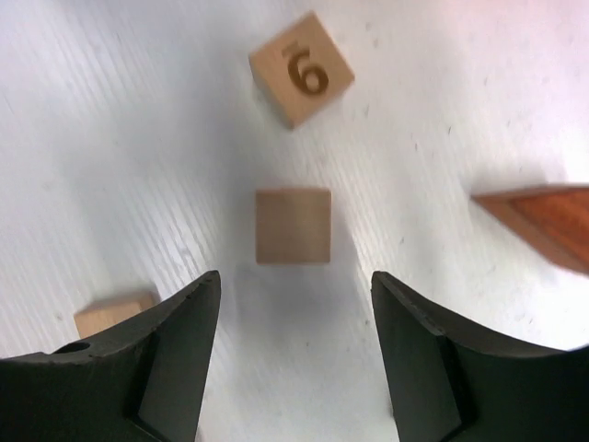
(1) how far away is the reddish-brown wedge from the gripper's fingertips in x, y and z? use inches and camera axes x forward, y right, z up, measuring from the fingertips.
Solution: (0.0, 4.1, 0.8)
